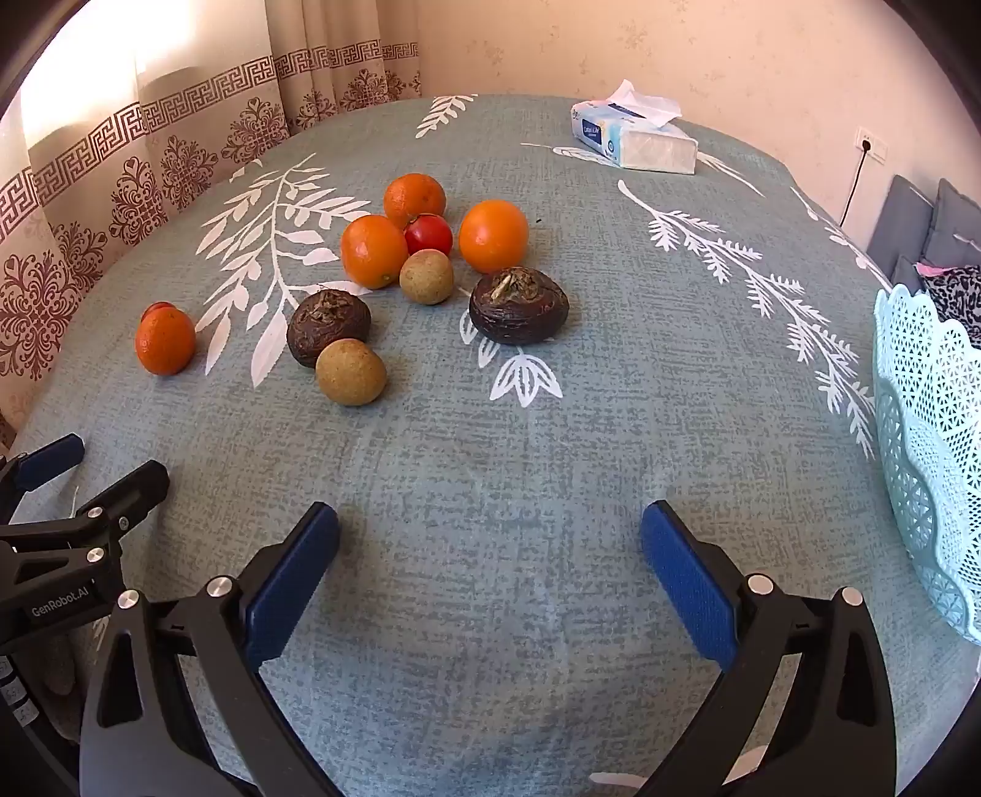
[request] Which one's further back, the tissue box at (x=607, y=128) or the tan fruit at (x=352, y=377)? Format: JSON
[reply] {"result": "tissue box"}
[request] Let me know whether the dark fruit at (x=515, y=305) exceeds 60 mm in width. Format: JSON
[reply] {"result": false}
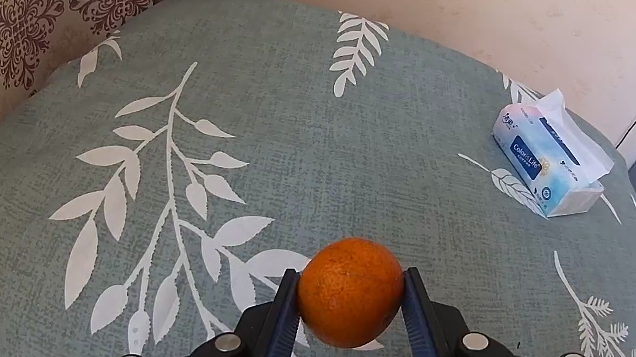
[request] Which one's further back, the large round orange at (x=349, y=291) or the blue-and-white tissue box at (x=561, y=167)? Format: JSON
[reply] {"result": "blue-and-white tissue box"}
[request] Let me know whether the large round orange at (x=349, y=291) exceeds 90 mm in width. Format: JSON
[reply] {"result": false}
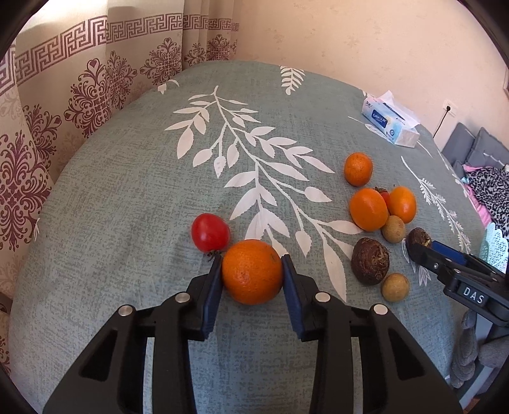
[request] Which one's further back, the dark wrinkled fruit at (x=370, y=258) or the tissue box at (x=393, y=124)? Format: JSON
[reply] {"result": "tissue box"}
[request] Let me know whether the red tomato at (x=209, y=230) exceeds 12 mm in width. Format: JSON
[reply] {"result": true}
